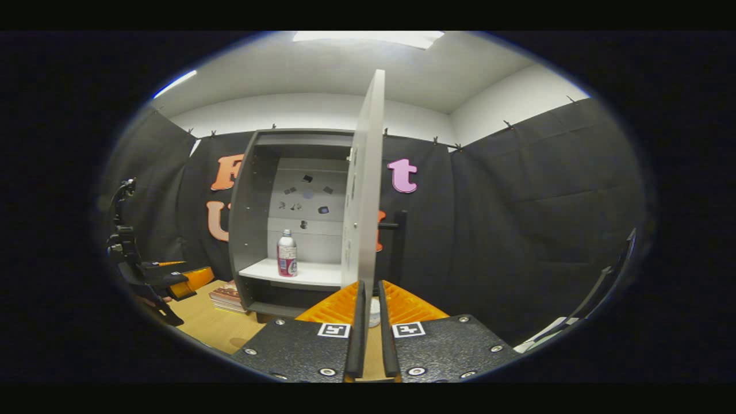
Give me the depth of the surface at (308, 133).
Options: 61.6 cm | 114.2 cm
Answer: 61.6 cm
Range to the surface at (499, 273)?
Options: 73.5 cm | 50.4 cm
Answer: 73.5 cm
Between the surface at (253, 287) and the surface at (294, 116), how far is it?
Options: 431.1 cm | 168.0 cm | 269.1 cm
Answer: 168.0 cm
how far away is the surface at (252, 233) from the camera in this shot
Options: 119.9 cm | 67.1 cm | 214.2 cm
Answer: 67.1 cm
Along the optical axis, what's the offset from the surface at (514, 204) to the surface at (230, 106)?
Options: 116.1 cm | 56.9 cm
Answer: 56.9 cm
